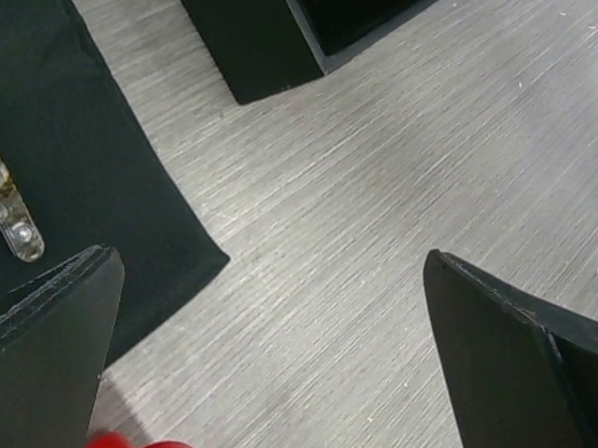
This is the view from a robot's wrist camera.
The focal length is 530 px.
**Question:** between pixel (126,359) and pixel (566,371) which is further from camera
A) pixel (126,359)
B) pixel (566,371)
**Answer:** A

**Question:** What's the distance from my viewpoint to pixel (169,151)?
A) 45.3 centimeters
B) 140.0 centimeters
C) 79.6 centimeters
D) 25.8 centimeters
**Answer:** D

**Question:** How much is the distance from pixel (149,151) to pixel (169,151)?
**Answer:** 1.6 centimeters

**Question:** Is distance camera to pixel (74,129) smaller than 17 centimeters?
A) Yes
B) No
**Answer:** B

